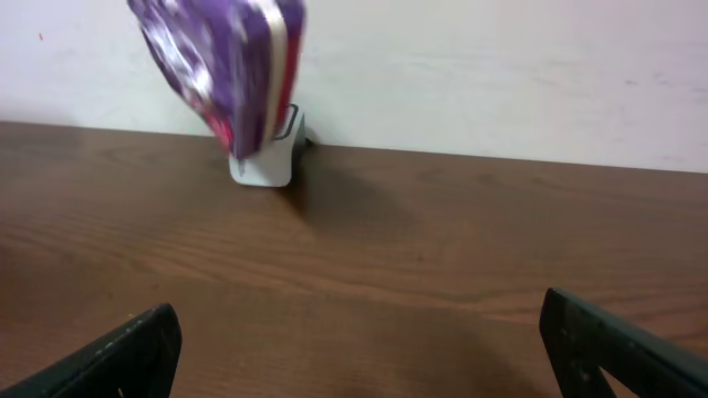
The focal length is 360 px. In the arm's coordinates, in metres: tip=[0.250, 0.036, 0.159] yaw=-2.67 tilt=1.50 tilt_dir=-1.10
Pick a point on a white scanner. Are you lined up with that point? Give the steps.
White scanner: pixel (267, 165)
Where the gripper would land if lowered vertically: below the picture
Gap right in the picture ≈ -0.111 m
Gap up in the picture ≈ 0.371 m
Picture right, in the arm's axes = (cos(yaw), sin(yaw)) = (cos(-2.67), sin(-2.67)) = (-0.891, -0.454)
Picture up, in the arm's axes = (-sin(yaw), cos(yaw)) = (0.454, -0.891)
Move = gap right × picture right + gap up × picture up = -0.111 × (-0.891, -0.454) + 0.371 × (0.454, -0.891) = (0.267, -0.280) m
Goal = tip + move = (0.250, 0.036) + (0.267, -0.280) = (0.517, -0.244) m
Length of the move = √(0.267² + (-0.280)²) = 0.387 m
Lined up (within 0.02 m)? 0.387 ≥ 0.02, so no
